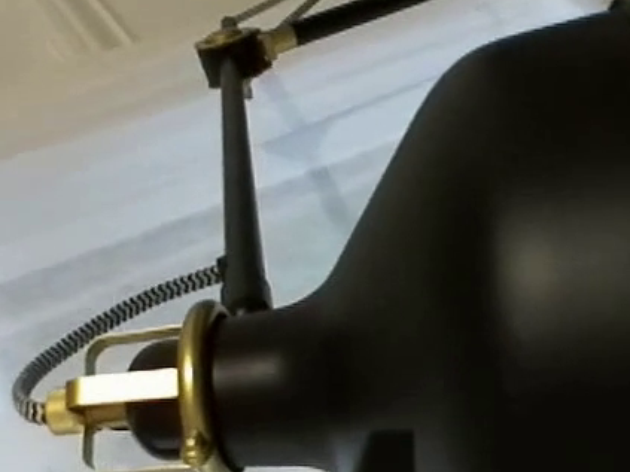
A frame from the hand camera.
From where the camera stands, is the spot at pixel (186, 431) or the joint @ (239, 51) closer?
The spot at pixel (186, 431).
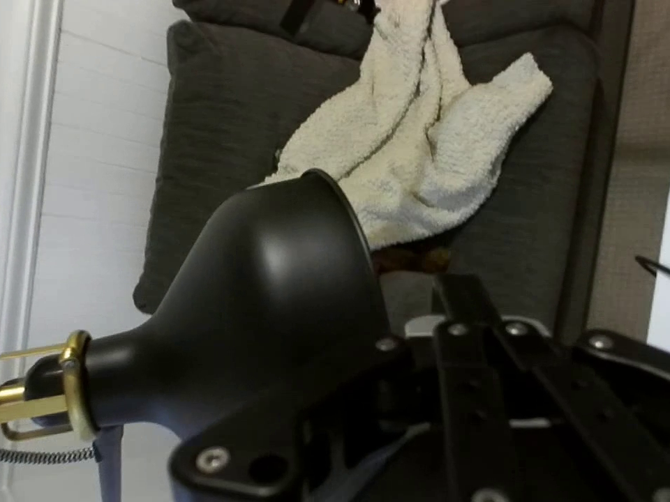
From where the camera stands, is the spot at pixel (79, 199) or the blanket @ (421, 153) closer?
The blanket @ (421, 153).
